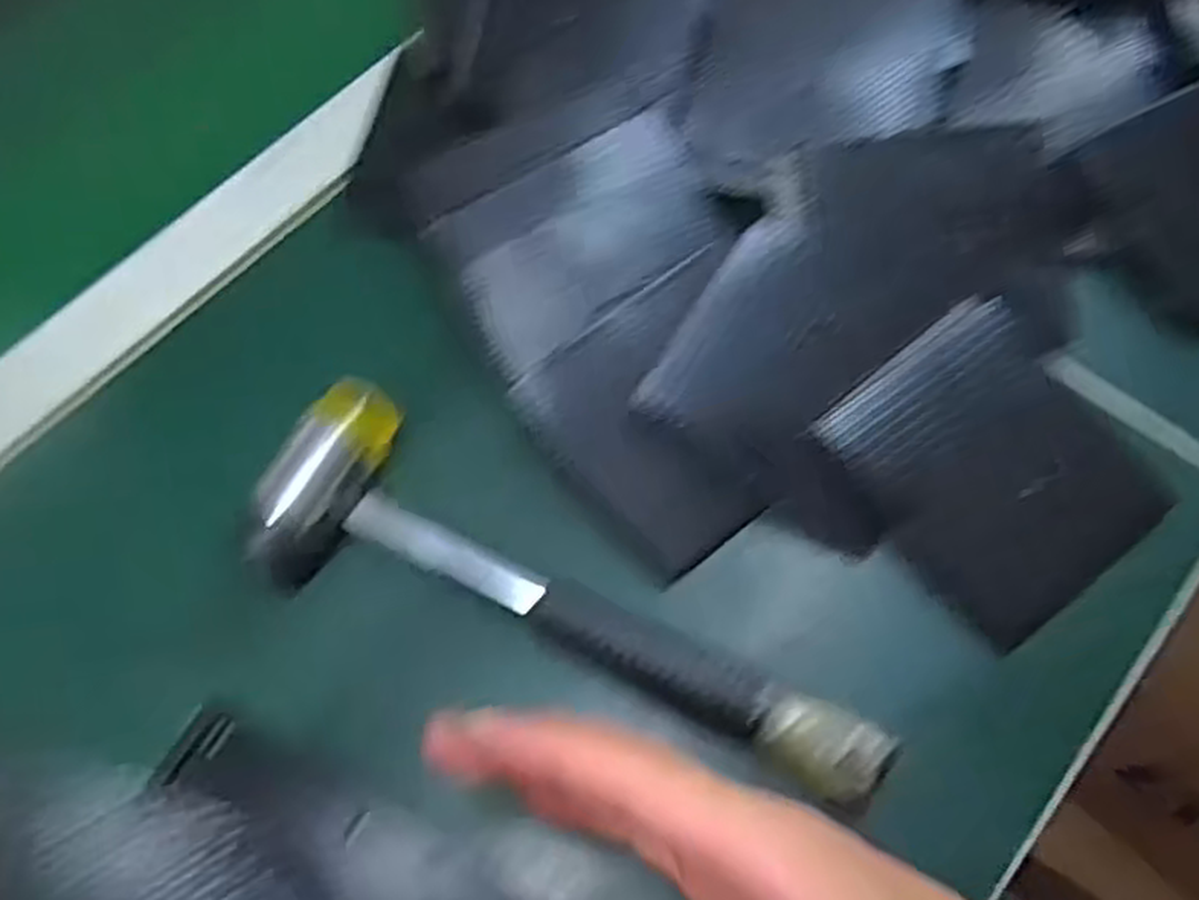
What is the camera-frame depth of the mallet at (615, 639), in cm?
37.6
